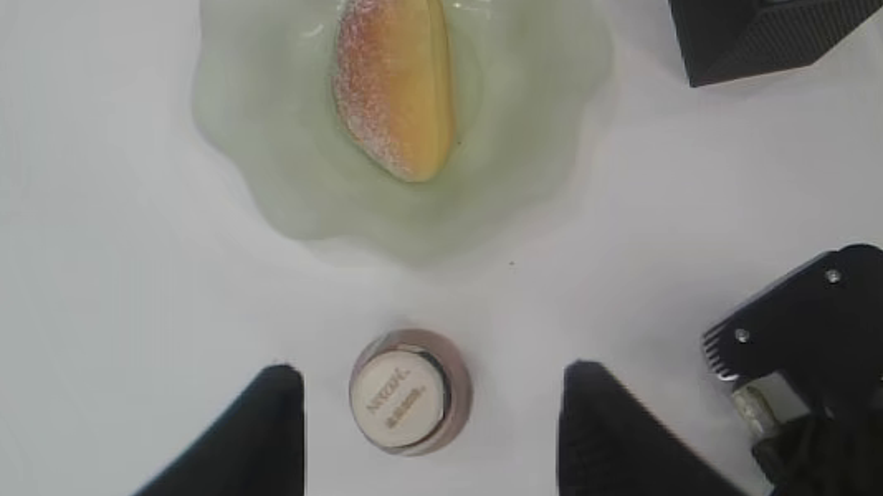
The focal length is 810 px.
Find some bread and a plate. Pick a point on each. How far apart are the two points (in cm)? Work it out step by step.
Bread: at (394, 71), depth ≈ 41.2 cm
Plate: at (548, 38), depth ≈ 44.8 cm
Offset across the image ≈ 8.7 cm
Depth offset = 44.8 − 41.2 = 3.6 cm
Straight-line distance = √(offset across the image² + depth offset²) = √(8.7² + 3.6²) = 9.4 cm
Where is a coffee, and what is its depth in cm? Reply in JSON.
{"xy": [407, 394], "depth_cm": 28.0}
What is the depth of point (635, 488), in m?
0.09
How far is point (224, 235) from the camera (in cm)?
46.6
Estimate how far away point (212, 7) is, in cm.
43.6
